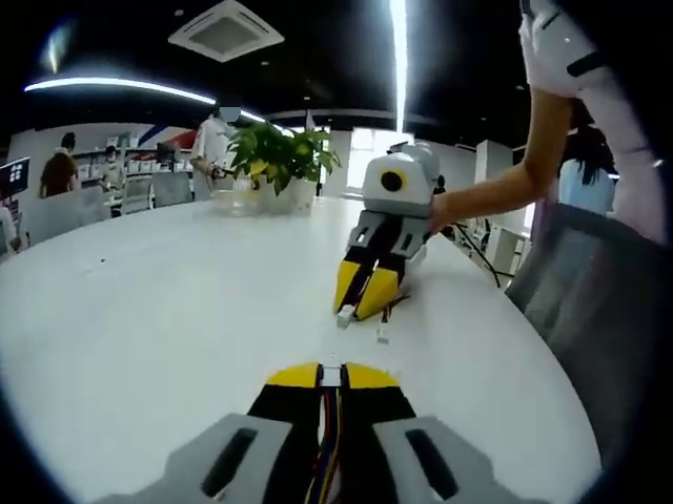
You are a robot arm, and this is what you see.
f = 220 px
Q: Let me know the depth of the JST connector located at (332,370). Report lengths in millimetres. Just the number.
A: 111
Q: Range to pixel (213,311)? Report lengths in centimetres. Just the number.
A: 16.5
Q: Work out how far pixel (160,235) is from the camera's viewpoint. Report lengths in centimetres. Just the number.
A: 35.9
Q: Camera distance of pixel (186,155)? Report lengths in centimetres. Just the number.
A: 390.1
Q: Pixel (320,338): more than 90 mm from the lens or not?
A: Yes.
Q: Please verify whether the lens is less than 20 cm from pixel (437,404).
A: Yes.
